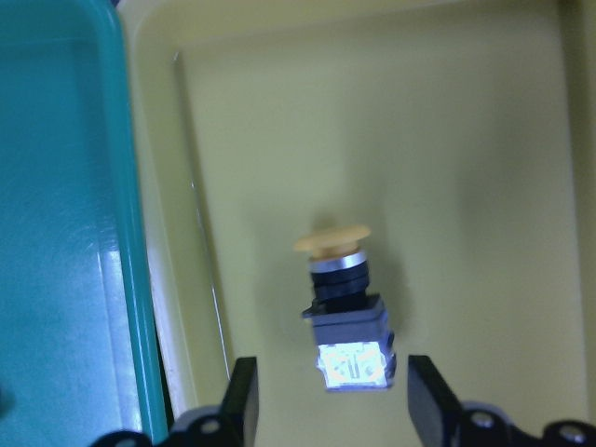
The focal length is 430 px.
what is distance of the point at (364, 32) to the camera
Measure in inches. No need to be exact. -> around 9 inches
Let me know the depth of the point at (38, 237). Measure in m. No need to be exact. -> around 0.23 metres
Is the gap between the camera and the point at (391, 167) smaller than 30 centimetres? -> yep
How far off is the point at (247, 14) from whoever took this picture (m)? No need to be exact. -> around 0.22 metres
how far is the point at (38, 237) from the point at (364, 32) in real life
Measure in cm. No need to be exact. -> around 20 centimetres
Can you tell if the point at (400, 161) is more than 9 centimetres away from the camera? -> yep
